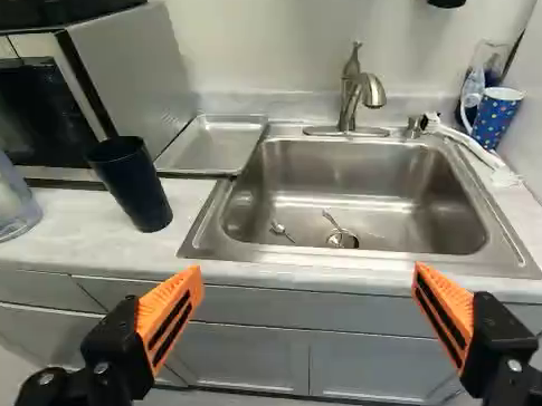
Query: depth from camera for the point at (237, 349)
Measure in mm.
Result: I'd say 642mm.
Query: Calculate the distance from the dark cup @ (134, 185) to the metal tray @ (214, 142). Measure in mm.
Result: roughly 340mm
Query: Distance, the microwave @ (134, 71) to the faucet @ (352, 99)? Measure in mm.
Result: The distance is about 473mm.
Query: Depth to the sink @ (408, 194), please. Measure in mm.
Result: 732mm or so.
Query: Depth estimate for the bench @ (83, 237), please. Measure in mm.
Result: The bench @ (83, 237) sits about 533mm away.
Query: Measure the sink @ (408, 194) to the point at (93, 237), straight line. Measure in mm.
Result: About 763mm.
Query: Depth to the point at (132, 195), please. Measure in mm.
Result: I'd estimate 457mm.
